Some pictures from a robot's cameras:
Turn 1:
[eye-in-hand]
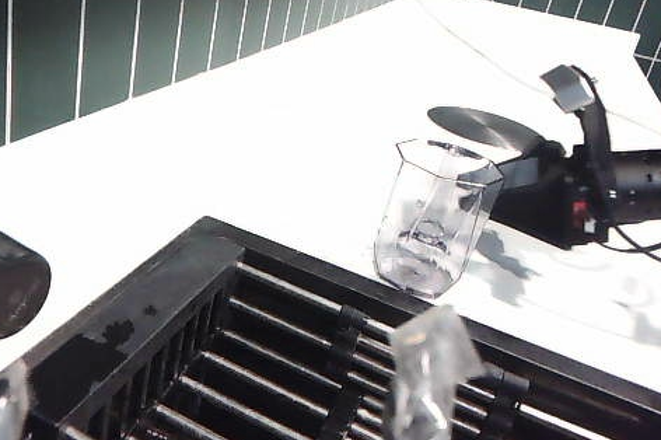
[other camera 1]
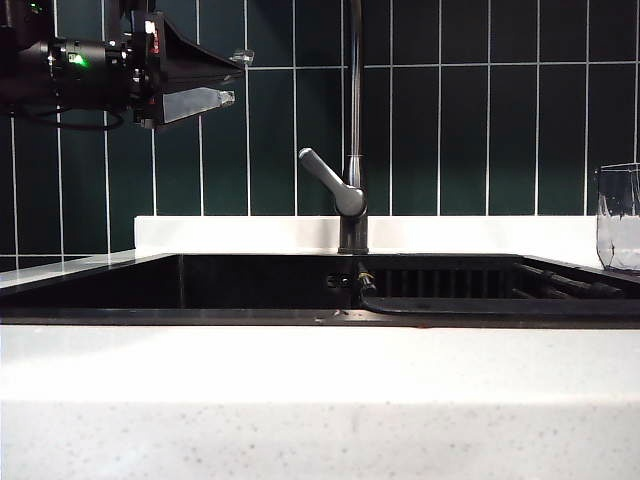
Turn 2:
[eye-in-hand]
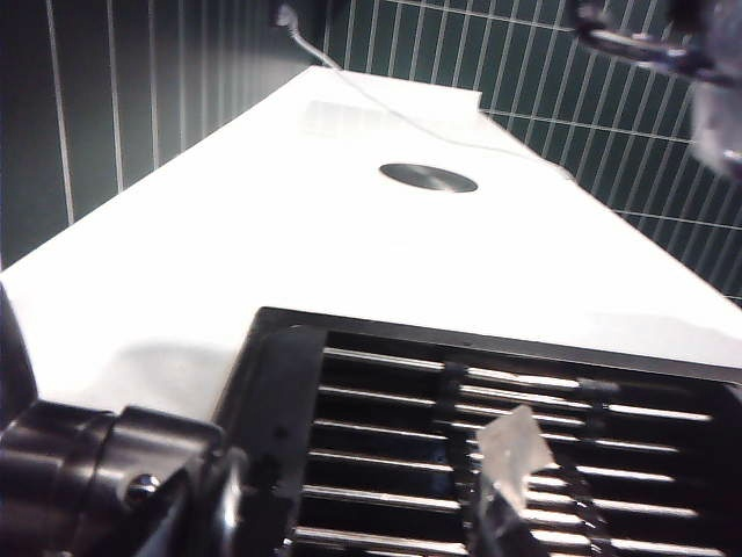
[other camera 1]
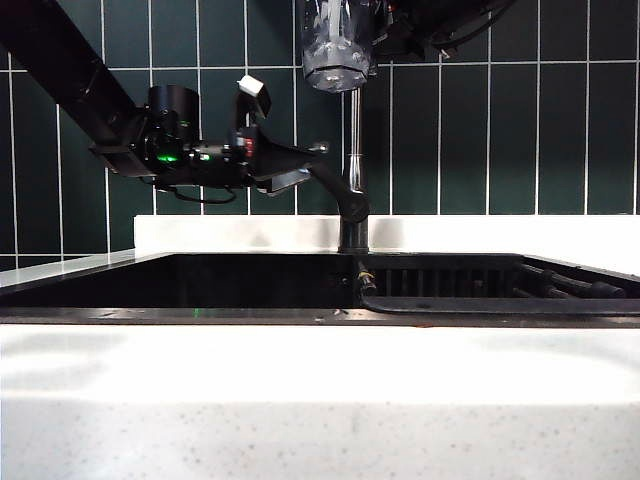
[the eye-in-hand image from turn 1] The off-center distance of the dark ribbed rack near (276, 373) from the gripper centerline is 0.8 inches to the right.
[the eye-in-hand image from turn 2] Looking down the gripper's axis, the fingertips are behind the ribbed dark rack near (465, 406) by 9.0 inches.
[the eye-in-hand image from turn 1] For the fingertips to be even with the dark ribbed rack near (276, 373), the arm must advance 10.7 inches.
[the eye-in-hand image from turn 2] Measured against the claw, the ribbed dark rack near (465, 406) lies right.
